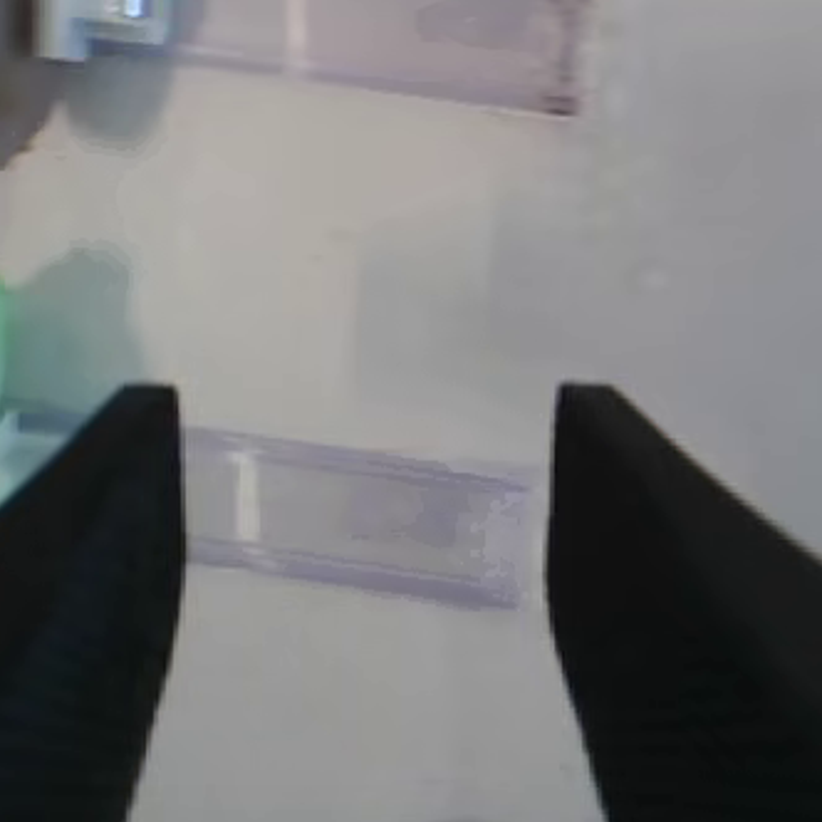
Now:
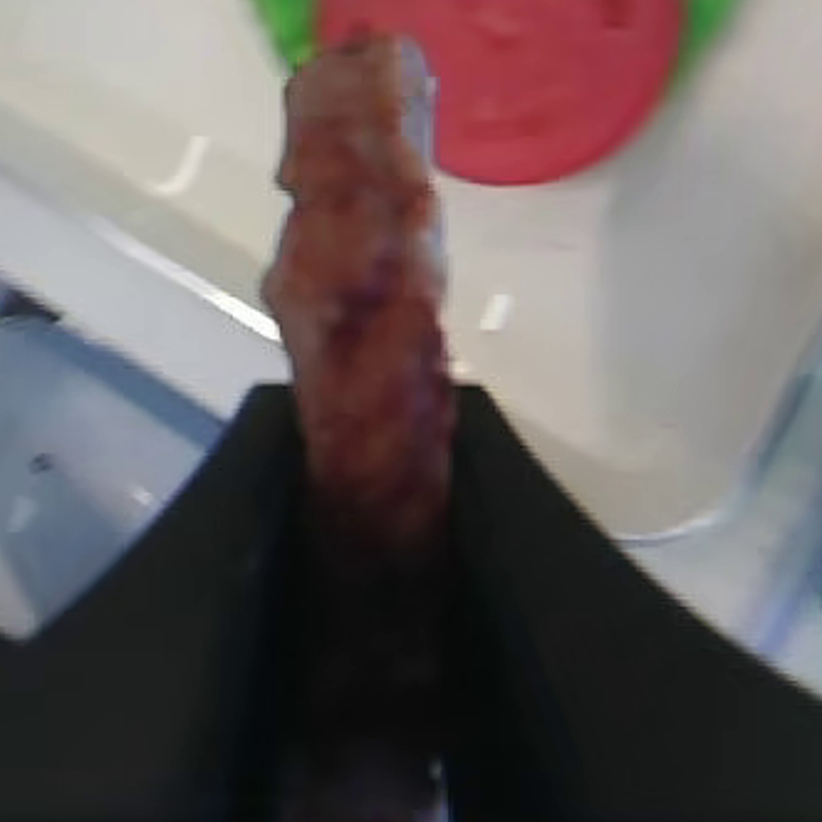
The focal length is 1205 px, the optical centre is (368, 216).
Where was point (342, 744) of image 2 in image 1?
moved
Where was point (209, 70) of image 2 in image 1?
out of view
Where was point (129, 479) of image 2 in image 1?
out of view
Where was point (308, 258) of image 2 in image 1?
moved
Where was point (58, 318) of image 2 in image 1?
out of view
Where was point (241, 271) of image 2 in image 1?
out of view
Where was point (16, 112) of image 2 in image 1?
out of view
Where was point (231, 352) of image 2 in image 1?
out of view
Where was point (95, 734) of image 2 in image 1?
on the gripper
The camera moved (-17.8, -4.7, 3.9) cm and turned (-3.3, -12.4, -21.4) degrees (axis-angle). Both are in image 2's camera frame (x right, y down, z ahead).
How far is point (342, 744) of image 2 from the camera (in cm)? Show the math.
Match in image 1: it moved, so can't triangulate
Depth ~ 10.0 cm
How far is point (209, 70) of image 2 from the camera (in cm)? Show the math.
Match in image 1: out of view, so can't triangulate
Depth ~ 32.8 cm
